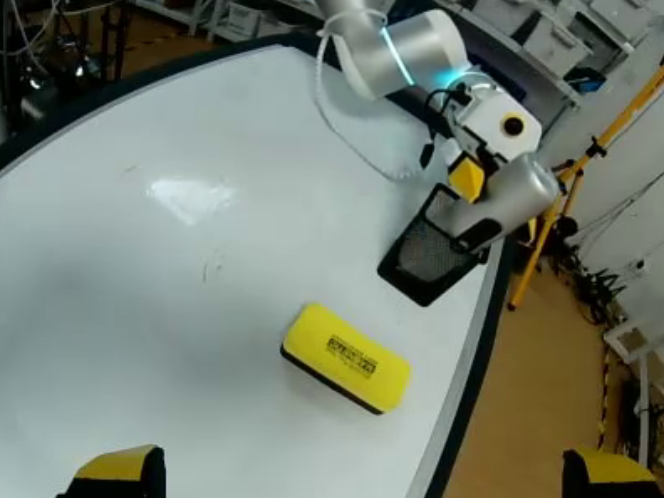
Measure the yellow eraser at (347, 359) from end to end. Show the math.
Physical span ≈ 11.1 cm
Edge pixels: (294, 325), (401, 395)
Span in the image = √((401 - 294)² + (395 - 325)²) = 128 px
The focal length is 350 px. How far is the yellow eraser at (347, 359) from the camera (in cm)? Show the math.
Distance = focal length · physical span / span in the image = 350 · 11.1 / 128 = 30.4 cm
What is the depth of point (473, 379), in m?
0.37
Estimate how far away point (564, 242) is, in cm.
224.3
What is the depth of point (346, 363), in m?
0.29
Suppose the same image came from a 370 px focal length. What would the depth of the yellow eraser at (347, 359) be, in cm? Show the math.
Distance = focal length · physical span / span in the image = 370 · 11.1 / 128 = 32.1 cm
